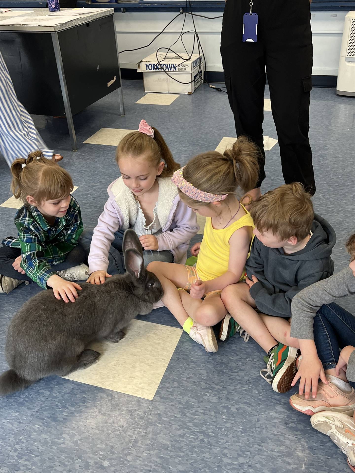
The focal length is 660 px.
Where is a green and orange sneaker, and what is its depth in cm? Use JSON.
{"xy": [280, 368], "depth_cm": 204.0}
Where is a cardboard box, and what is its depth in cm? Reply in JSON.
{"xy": [173, 72], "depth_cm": 399.9}
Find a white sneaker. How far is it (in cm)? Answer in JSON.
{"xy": [75, 273], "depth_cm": 239.0}
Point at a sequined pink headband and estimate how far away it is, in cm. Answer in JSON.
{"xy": [194, 190], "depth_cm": 211.3}
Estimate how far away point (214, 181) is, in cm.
210.5
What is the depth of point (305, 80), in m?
2.41
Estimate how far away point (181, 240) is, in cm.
239.1
